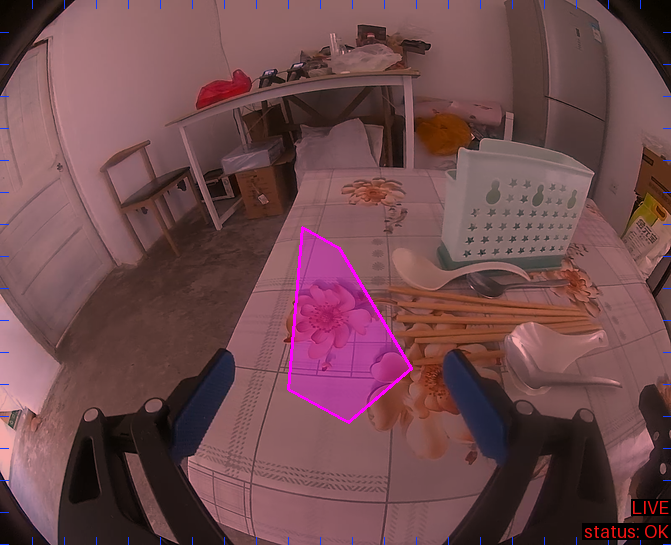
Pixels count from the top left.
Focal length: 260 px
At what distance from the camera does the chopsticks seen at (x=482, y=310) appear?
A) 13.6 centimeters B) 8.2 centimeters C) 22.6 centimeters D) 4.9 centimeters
C)

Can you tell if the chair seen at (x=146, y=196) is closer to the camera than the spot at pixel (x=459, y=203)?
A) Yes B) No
B)

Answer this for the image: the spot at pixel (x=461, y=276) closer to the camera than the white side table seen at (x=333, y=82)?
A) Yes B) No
A)

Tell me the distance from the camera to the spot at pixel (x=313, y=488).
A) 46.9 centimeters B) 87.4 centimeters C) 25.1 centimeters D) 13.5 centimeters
D)

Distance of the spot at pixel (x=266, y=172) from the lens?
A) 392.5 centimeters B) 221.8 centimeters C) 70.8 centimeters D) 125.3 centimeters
D)

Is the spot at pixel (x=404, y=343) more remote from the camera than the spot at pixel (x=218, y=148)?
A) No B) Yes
A)

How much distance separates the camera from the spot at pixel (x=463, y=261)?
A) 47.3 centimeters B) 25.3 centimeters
B)

